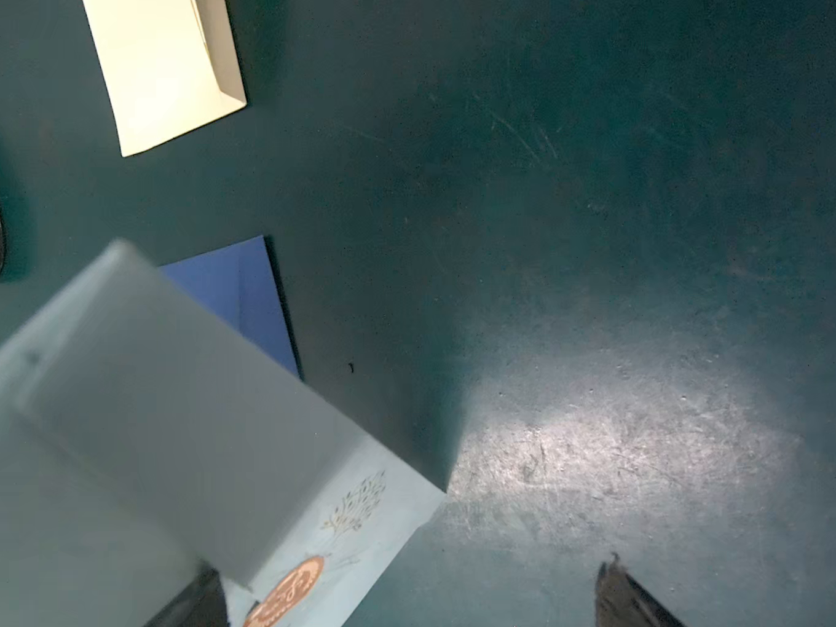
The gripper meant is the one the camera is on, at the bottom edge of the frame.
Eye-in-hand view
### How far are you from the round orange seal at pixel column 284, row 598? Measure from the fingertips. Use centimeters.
about 5.9cm

